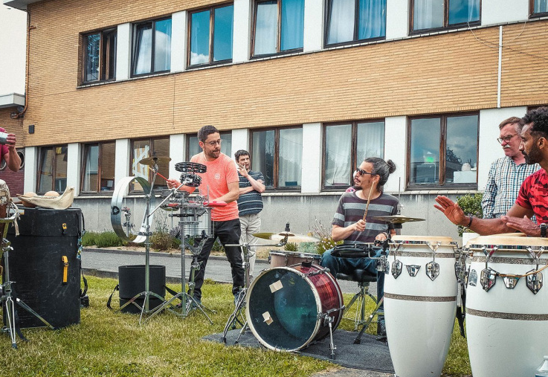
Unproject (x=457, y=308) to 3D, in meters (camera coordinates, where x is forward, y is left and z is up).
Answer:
(4.66, -1.32, -0.86)

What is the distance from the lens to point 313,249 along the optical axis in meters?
8.38

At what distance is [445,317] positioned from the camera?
14.6 feet

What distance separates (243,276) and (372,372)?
2.95 m

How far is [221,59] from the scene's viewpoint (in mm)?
16764

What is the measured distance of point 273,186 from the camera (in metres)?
15.9

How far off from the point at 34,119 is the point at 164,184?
229 inches

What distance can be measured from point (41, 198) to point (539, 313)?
4364 millimetres

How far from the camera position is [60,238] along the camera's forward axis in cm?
609

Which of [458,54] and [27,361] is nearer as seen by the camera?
[27,361]

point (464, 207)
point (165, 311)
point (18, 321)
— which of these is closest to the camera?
point (18, 321)

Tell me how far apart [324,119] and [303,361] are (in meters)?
10.2

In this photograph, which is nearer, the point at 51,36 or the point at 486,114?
the point at 486,114

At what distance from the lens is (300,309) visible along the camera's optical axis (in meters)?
5.32

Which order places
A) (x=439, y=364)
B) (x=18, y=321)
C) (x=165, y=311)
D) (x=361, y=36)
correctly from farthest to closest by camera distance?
(x=361, y=36)
(x=165, y=311)
(x=18, y=321)
(x=439, y=364)

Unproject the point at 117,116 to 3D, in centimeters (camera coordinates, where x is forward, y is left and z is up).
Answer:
(1863, 451, 208)

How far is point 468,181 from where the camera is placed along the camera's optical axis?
1313 cm

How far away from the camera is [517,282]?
12.5 feet

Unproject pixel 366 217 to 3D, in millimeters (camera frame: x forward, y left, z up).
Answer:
(6430, -916, -288)

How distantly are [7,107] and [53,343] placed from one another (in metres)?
18.1

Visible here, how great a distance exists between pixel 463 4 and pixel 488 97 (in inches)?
80.5

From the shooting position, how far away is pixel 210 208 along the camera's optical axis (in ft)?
21.6

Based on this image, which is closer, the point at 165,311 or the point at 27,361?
the point at 27,361
